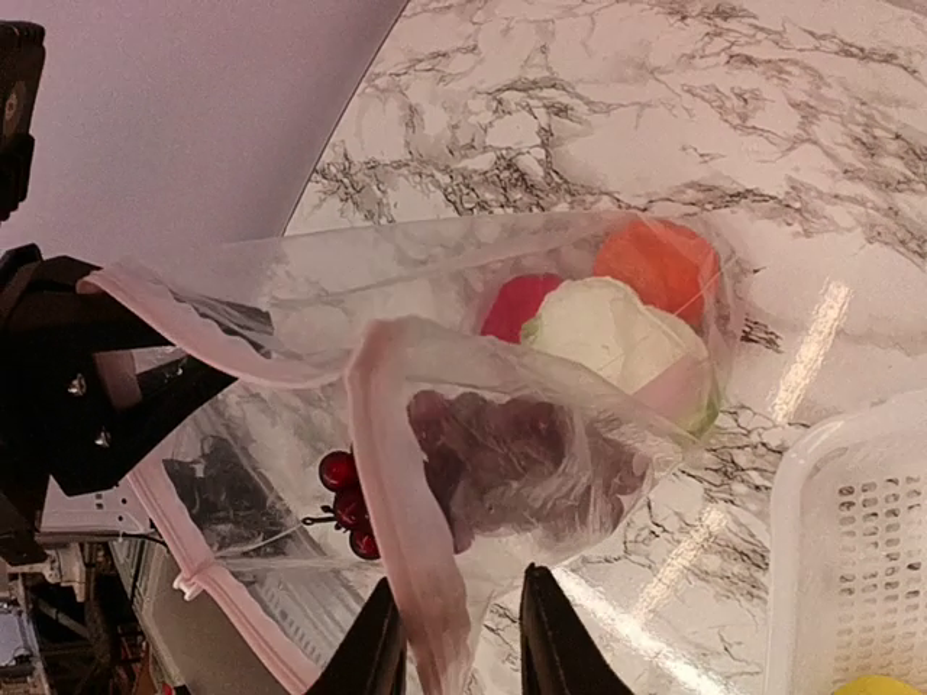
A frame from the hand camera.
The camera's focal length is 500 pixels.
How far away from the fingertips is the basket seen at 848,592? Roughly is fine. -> 30 centimetres.
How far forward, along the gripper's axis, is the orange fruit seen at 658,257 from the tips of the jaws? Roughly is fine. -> 23 centimetres.
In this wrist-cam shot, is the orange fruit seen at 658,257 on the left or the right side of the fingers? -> Right.
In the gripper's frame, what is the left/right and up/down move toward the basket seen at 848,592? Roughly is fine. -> 25 centimetres to the right, 15 centimetres down.
